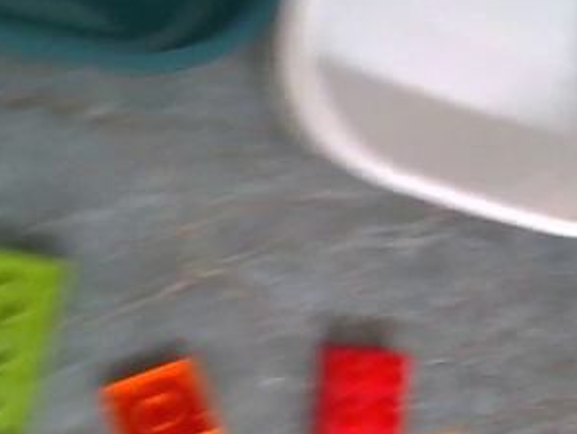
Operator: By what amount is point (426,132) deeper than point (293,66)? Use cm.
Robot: Approx. 8.1cm.
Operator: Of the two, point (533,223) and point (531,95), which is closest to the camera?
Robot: Point (533,223).
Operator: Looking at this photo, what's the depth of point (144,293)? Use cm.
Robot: Approx. 28.6cm.
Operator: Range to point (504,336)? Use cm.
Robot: Approx. 33.0cm.
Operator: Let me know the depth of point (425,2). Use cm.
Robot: Approx. 31.5cm.
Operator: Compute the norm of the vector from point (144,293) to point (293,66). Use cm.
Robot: Approx. 10.5cm.
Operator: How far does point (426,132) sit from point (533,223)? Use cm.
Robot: Approx. 7.3cm.
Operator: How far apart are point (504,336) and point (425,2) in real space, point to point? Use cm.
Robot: Approx. 14.9cm.
